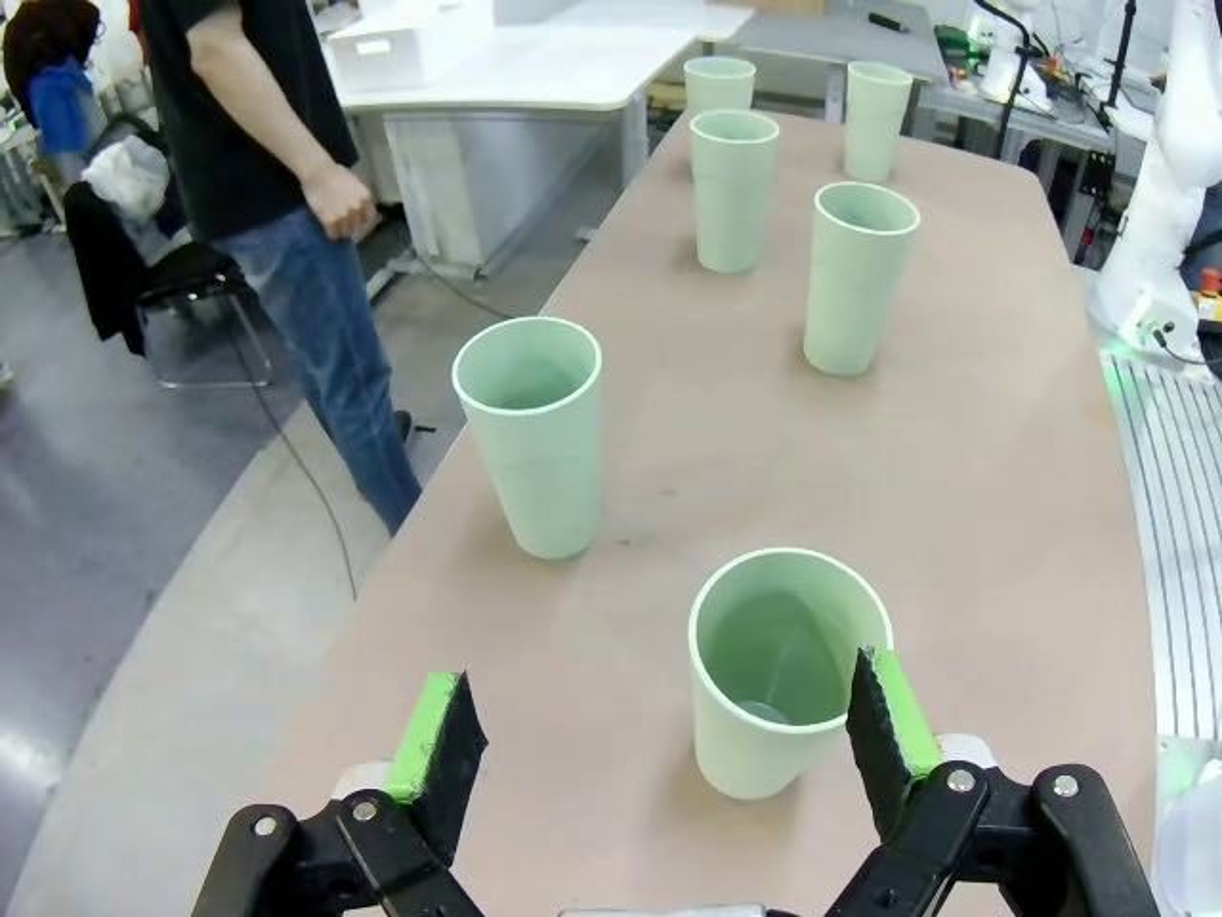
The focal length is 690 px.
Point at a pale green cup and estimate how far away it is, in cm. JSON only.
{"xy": [527, 373], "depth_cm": 44.5}
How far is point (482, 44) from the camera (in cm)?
141.4
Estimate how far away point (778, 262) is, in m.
0.733
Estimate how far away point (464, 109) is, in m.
1.205
